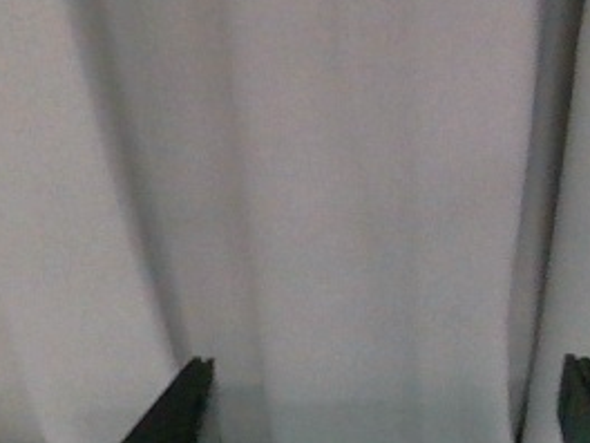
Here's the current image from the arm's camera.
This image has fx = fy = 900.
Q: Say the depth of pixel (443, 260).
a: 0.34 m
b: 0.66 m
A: a
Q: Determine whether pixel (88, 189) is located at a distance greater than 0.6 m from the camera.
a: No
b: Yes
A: a
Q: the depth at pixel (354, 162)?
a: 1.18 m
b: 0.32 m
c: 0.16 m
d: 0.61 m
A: b
